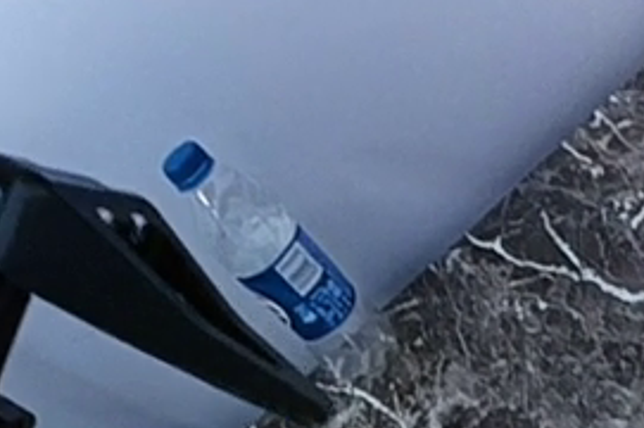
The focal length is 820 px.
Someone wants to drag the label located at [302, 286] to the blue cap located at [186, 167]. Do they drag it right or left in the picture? left
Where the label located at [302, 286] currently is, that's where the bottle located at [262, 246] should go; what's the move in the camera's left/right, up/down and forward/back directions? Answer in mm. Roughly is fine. 29 right, 27 down, 20 forward
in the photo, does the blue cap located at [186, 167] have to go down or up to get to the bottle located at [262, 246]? down
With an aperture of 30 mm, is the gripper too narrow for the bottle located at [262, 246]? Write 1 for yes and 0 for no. 1
